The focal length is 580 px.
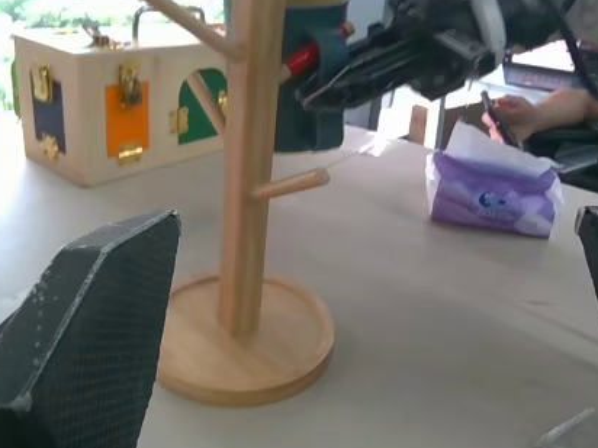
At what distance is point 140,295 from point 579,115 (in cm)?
121.5

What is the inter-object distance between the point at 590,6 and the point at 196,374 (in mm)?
309

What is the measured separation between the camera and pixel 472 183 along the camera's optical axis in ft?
1.824

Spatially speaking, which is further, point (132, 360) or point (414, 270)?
point (414, 270)

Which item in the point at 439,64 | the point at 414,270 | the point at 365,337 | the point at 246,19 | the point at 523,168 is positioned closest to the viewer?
the point at 246,19

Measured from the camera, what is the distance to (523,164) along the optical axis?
557mm

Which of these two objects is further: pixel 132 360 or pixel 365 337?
pixel 365 337

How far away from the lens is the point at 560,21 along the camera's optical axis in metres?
0.319

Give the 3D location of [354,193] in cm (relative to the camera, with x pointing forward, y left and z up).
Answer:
(62.4, -6.1, 3.4)

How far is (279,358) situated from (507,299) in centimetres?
20.1

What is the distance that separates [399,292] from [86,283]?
0.388 m

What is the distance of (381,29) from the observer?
0.344 m

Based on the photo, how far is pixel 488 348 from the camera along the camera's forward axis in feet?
1.261

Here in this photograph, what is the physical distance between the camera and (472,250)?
52.2 centimetres

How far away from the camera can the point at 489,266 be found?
1.621ft

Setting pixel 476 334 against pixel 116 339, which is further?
pixel 476 334

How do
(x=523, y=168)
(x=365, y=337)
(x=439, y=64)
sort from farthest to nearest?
(x=523, y=168) > (x=365, y=337) > (x=439, y=64)

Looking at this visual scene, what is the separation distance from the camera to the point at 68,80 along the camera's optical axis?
515mm

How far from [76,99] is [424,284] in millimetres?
345

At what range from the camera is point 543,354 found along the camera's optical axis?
1.251 feet

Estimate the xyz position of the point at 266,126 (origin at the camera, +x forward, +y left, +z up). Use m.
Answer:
(0.298, 0.017, 0.051)

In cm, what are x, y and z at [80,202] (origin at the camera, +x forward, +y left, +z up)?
(53.3, 19.9, 2.0)
